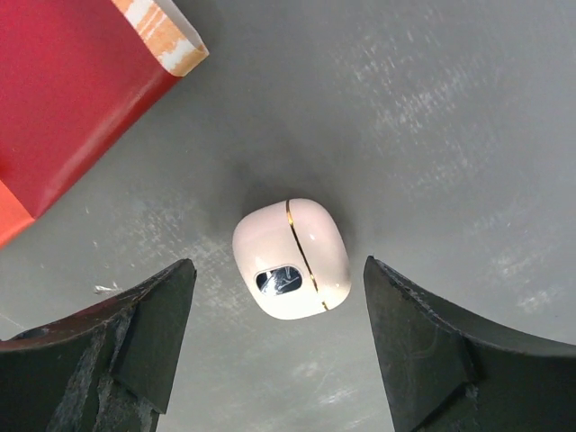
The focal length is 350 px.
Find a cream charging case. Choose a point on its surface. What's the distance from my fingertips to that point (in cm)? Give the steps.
Where the fingertips would meet: at (279, 266), depth ≈ 14.9 cm
Cream charging case: at (291, 256), depth ≈ 14.0 cm
Ahead = object depth - fingertip depth = 14.0 - 14.9 = -0.9 cm
Right of the fingertips ≈ 0.5 cm
Down from the fingertips ≈ -0.5 cm
Straight-line distance = √(ahead² + right² + down²) = √((-0.9)² + 0.5² + (-0.5)²) = 1.1 cm
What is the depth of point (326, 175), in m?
0.149
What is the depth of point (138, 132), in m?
0.142
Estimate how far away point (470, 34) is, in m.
0.125
